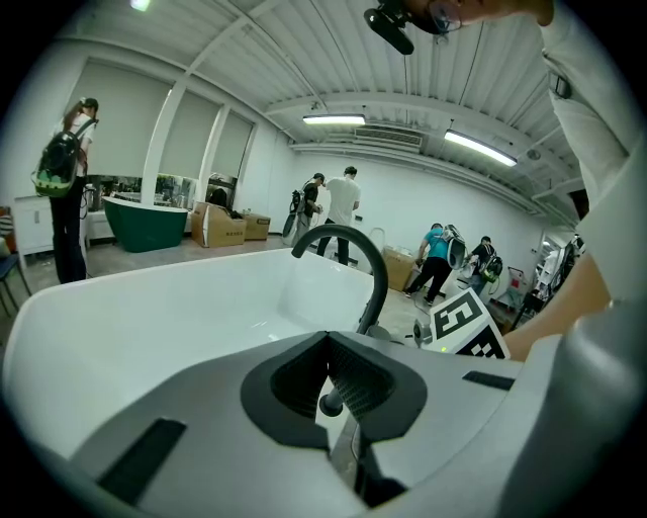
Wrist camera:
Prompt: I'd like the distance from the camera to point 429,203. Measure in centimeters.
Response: Somewhere near 272.4 cm.

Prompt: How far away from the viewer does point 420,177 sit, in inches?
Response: It's about 106.3 in away.

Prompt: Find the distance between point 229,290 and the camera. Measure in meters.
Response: Estimated at 0.671 m.

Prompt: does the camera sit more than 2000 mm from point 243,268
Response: no

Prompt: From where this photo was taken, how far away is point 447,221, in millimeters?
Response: The depth is 2628 mm.

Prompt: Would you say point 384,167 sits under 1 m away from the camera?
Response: no

